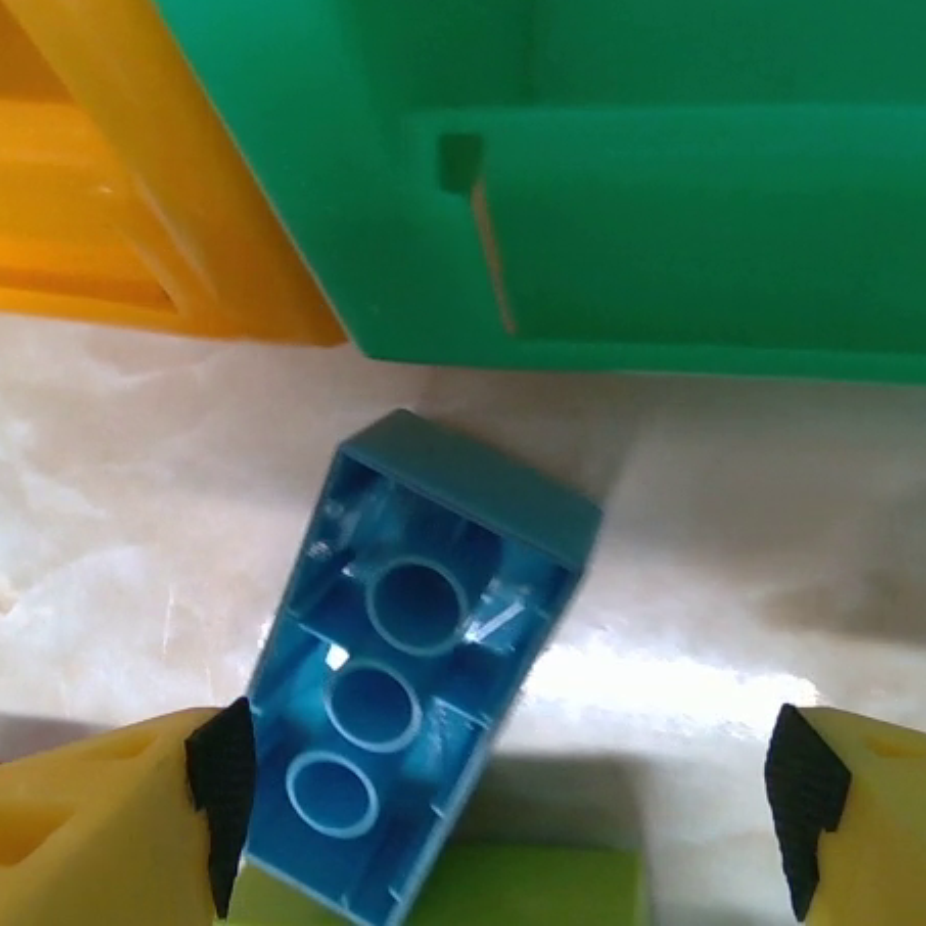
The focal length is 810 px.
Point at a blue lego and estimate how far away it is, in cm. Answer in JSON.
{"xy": [442, 563], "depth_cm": 9.7}
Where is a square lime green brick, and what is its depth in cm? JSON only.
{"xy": [483, 884], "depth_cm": 12.1}
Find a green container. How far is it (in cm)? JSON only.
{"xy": [814, 160], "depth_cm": 5.2}
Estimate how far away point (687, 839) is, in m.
0.12
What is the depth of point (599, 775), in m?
0.12
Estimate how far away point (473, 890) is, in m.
0.12
